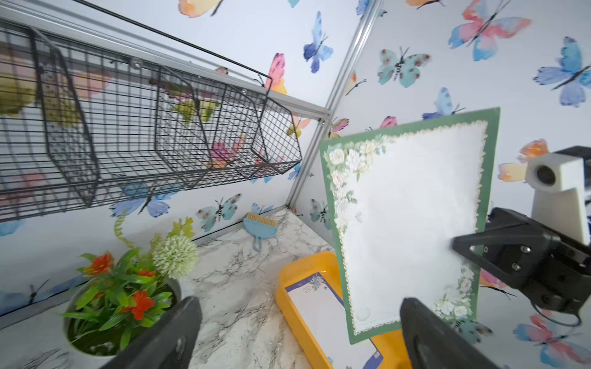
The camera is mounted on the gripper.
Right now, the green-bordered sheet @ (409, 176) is 17 cm from the gripper tips.
